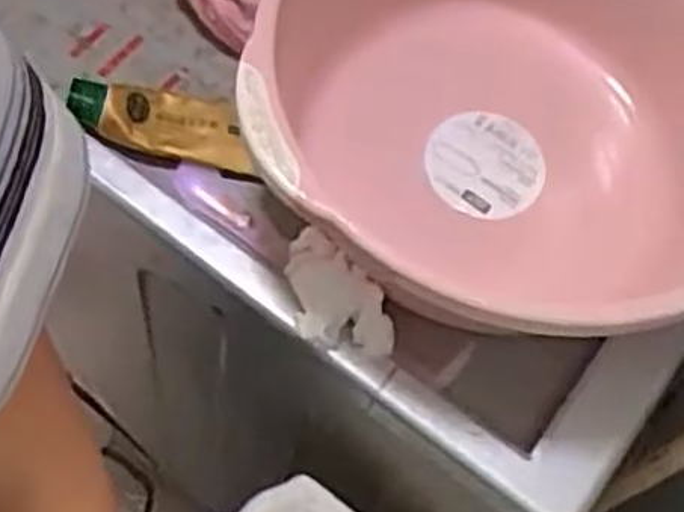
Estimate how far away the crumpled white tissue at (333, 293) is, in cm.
58.2
